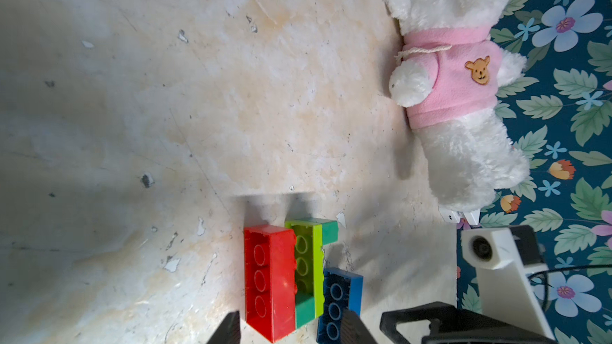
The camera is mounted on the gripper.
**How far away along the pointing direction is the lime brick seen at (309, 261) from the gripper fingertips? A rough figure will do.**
about 7 cm

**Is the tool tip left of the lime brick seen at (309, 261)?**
yes

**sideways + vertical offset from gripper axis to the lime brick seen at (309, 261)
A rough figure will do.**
1 cm right, 3 cm down

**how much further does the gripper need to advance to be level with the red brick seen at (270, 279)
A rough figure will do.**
about 4 cm

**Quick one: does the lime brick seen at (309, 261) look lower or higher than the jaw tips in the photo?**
higher

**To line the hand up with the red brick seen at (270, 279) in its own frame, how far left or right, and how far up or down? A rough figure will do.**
2 cm left, 2 cm down

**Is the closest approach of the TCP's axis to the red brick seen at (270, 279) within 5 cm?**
yes

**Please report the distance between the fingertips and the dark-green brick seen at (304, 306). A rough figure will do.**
about 7 cm

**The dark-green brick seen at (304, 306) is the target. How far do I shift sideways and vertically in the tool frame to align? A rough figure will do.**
1 cm right, 5 cm down

